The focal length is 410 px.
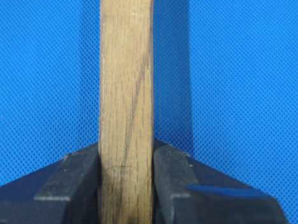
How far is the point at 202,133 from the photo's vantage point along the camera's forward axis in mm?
165

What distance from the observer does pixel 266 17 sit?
0.176 m

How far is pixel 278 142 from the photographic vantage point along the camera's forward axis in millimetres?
164

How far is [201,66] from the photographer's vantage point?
6.74 inches

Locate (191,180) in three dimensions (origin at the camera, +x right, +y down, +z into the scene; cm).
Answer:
(1.1, 1.8, 10.6)

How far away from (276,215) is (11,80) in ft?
0.404

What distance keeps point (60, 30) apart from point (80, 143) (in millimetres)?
48

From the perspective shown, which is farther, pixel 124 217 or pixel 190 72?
pixel 190 72

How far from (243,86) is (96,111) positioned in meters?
0.060

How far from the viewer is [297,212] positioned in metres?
0.157

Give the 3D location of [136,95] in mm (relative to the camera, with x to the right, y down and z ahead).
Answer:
(-4, -5, 130)

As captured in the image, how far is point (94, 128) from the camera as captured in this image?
0.538ft

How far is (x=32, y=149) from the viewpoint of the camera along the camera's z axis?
6.35 inches

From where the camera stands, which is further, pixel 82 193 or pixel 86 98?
pixel 86 98

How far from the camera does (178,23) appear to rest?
0.175 m

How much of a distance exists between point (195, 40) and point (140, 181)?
74mm

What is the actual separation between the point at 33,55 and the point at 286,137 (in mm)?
107

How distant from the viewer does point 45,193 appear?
0.093 meters

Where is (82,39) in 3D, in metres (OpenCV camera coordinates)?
(-0.027, -0.030, 0.172)

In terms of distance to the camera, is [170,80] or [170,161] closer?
[170,161]

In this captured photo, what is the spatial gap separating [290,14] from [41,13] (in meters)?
0.104
